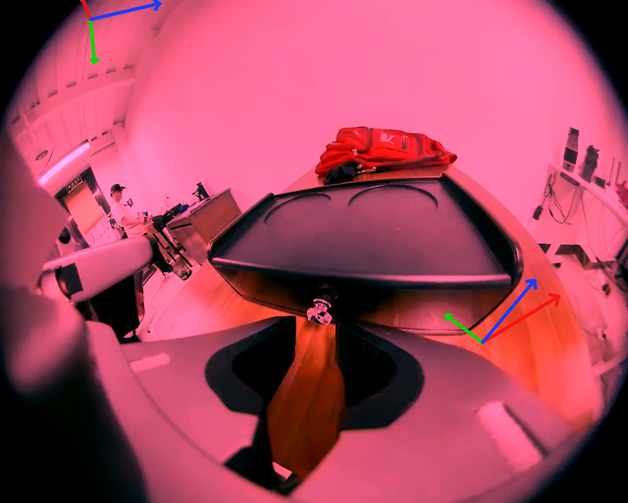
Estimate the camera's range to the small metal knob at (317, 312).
10 cm
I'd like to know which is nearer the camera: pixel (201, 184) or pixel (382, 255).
pixel (382, 255)
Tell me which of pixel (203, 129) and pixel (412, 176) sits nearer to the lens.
pixel (412, 176)
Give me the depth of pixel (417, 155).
39 cm
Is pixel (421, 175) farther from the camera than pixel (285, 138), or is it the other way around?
pixel (285, 138)
